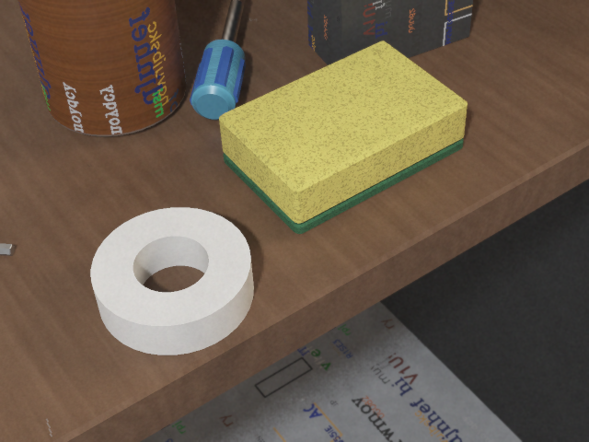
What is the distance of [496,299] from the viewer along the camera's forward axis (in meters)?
1.19

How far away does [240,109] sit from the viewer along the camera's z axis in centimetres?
47.7

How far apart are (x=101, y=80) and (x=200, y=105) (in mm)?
52

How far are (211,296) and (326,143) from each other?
95 mm

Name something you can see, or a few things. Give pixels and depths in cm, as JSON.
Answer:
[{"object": "screwdriver", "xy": [221, 70], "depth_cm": 50.8}]

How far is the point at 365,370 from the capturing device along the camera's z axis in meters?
1.37

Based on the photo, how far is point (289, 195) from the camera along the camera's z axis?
0.44 meters

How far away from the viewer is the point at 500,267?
114.7 centimetres

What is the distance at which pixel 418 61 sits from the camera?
54.7 cm

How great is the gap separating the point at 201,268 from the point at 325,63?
0.530 feet

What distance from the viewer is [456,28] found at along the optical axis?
0.55m

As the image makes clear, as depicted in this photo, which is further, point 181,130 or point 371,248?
point 181,130

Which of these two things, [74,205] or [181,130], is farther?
[181,130]

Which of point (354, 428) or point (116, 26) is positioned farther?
point (354, 428)

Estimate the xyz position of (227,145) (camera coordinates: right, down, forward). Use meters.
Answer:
(-0.032, -0.036, 0.480)

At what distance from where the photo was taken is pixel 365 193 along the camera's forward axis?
468 mm

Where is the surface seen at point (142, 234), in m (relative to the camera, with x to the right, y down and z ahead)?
(-0.066, 0.006, 0.435)

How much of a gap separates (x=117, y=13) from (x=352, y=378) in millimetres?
970
